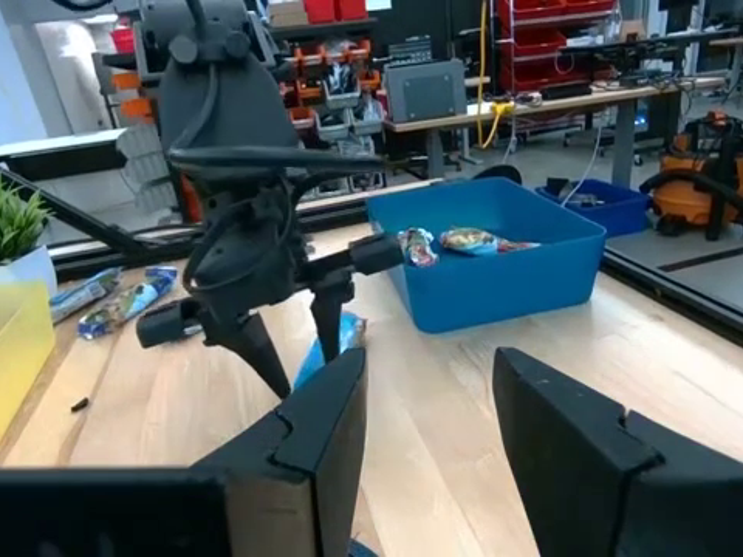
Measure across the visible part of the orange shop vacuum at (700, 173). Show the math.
Actual size ≈ 56.9 cm
Endpoints: (687, 122), (718, 236)
Apparent size = √((718 − 687)² + (236 − 122)²) = 118 px
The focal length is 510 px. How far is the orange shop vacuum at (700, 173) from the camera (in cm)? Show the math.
Depth = focal length × actual size ÷ apparent size = 510 × 56.9 ÷ 118 = 245.9 cm
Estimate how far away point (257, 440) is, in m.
0.065
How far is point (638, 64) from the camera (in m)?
2.991
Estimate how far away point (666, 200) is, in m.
2.534
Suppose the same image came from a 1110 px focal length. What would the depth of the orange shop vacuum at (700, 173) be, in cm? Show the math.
Depth = focal length × actual size ÷ apparent size = 1110 × 56.9 ÷ 118 = 535.2 cm
